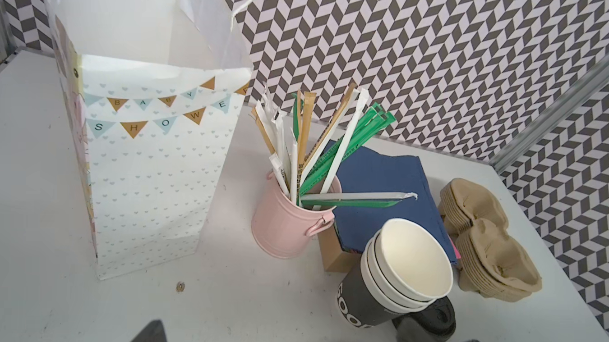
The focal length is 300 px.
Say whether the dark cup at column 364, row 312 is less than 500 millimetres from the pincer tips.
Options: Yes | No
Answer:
Yes
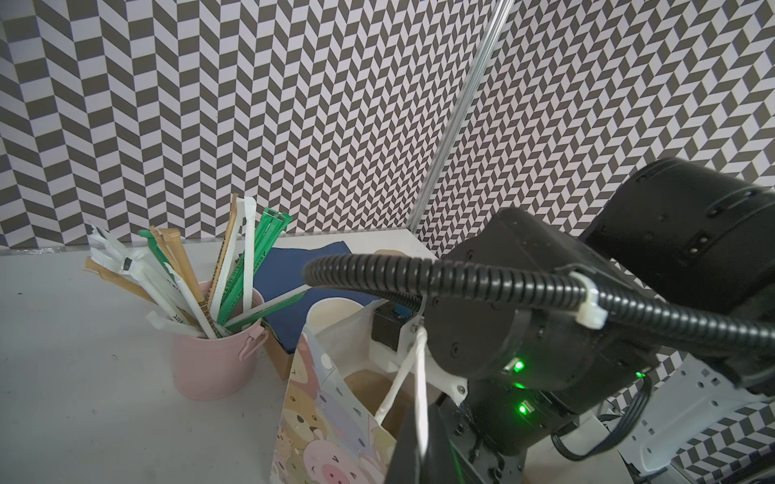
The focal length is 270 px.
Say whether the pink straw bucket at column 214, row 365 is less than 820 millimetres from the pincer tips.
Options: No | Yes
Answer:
Yes
